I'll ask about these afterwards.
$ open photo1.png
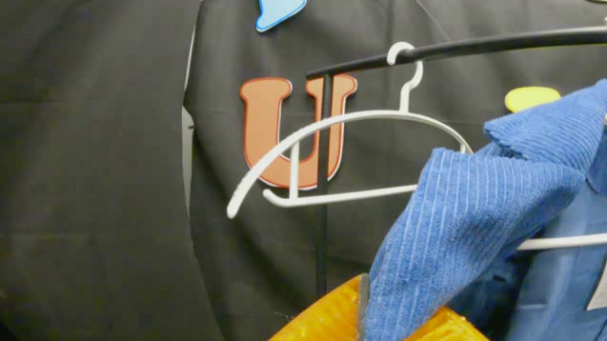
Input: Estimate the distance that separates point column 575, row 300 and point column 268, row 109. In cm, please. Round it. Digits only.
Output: 72
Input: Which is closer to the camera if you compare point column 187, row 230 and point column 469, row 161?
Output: point column 469, row 161
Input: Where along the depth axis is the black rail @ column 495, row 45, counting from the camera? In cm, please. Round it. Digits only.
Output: 20
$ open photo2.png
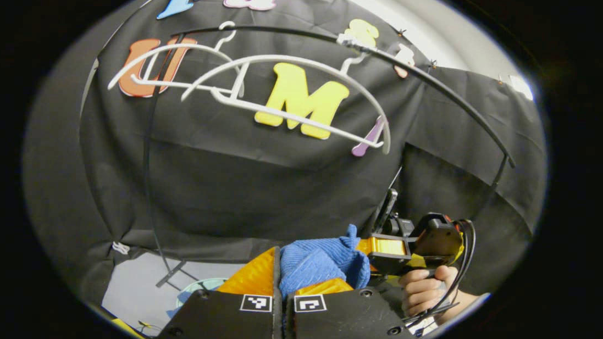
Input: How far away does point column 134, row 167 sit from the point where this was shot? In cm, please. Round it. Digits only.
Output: 51
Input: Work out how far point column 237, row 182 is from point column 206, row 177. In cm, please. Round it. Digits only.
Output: 14
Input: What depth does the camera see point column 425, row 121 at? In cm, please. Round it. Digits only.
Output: 70
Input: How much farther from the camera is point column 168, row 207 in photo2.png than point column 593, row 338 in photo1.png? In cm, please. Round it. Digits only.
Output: 52
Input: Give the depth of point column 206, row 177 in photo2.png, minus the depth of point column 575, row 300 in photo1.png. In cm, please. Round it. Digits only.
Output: 52
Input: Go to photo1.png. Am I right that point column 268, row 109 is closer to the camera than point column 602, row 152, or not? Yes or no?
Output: no
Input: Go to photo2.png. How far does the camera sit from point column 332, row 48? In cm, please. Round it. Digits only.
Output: 56
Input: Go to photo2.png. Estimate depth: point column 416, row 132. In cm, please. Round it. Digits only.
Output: 74
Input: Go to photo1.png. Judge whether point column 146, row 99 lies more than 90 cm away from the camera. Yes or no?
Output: no
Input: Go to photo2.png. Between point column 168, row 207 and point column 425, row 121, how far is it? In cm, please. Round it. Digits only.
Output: 136
